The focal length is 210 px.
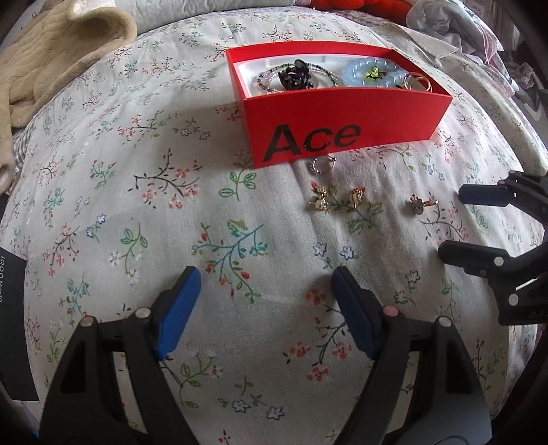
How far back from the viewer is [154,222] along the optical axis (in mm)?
127

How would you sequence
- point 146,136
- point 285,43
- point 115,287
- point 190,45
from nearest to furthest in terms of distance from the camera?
point 115,287, point 285,43, point 146,136, point 190,45

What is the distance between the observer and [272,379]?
0.08 metres

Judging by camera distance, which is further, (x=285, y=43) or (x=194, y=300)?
(x=285, y=43)

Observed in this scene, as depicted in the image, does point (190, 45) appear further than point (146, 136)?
Yes

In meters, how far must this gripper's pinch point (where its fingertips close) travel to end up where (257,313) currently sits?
0.03

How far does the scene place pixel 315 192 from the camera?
13.8 cm

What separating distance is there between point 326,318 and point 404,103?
0.491ft

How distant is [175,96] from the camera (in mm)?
195

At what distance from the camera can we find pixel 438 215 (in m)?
0.12

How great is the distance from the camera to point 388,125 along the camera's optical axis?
0.422 ft

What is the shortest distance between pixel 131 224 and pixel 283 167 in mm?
115

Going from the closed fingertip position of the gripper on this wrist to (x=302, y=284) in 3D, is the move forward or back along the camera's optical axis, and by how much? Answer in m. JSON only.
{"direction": "back", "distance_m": 0.020}

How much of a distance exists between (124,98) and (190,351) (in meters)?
0.33

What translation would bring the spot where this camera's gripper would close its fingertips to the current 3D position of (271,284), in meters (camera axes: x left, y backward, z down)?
(-0.004, 0.019, 0.003)

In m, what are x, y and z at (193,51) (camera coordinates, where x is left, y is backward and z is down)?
(0.124, -0.267, -0.284)

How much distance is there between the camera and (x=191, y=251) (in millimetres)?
121

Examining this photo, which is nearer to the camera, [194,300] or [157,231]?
[194,300]

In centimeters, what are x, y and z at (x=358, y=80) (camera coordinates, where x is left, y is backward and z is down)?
(-7.4, -13.0, -10.7)

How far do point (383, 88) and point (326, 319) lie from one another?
0.14m

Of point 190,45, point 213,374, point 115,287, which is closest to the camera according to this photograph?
point 213,374

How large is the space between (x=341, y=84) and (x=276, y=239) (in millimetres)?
127

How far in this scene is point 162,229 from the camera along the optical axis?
126 millimetres

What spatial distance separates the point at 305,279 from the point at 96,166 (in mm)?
215

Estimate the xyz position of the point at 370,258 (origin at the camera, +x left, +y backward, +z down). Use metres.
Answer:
(-0.063, -0.114, 0.026)

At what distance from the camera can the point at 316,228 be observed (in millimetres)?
127

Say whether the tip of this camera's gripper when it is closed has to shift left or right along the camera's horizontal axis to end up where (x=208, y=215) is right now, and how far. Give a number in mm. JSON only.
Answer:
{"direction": "left", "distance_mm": 35}
